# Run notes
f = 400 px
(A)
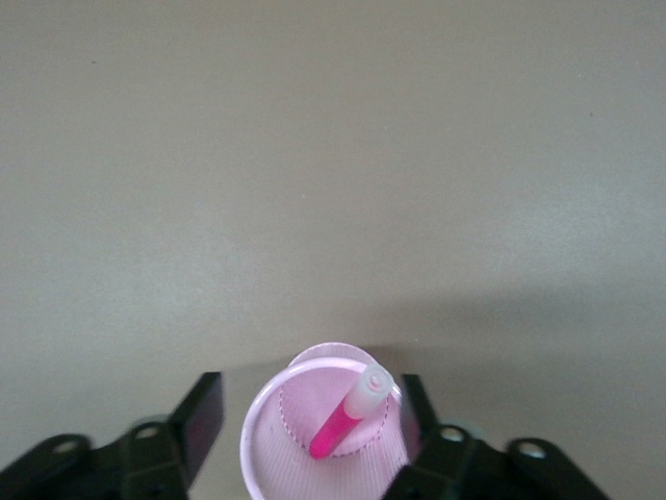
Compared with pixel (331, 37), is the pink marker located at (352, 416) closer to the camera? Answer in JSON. {"result": true}
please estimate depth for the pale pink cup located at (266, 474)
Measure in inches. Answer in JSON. {"result_in": 8.6}
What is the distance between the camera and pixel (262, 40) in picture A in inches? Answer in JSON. {"result_in": 12.8}
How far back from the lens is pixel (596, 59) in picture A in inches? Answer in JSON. {"result_in": 12.6}
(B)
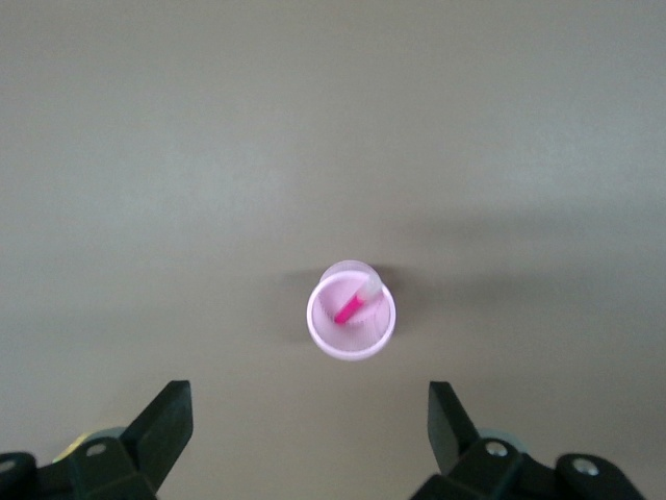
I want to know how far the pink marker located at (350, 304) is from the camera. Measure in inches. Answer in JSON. {"result_in": 17.5}
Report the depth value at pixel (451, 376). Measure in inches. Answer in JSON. {"result_in": 20.3}
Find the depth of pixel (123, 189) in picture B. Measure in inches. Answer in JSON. {"result_in": 19.6}
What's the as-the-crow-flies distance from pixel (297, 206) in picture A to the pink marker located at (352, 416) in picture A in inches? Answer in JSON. {"result_in": 6.3}
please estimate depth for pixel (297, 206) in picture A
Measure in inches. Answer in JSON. {"result_in": 12.2}
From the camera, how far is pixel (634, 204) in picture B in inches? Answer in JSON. {"result_in": 19.1}
